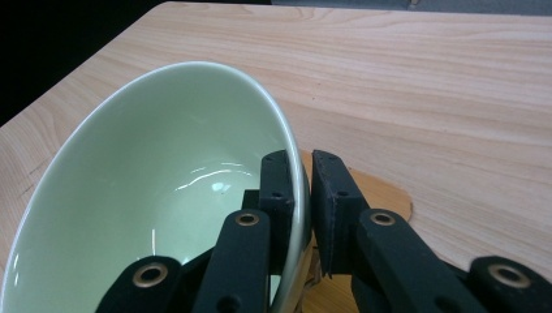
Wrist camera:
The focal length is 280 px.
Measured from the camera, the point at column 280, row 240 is 0.076 m away.
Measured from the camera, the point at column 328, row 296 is 0.126 m away.
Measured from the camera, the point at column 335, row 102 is 0.200 m away.
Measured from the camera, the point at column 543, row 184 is 0.129 m away.
